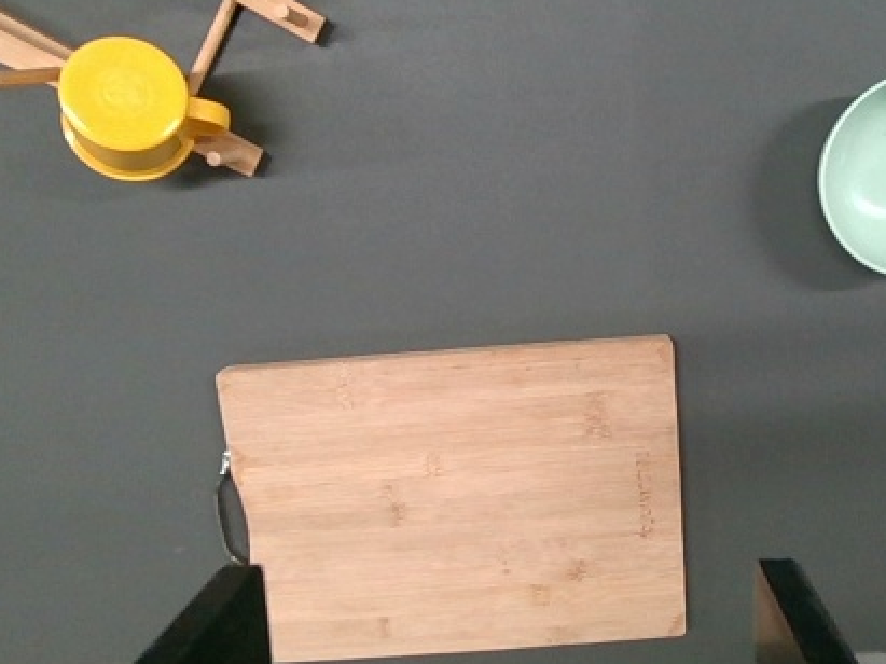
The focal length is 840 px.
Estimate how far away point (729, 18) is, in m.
0.57
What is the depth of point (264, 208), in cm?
58.9
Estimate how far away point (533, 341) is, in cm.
60.9
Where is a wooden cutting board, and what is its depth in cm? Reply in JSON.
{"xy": [462, 496], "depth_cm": 62.0}
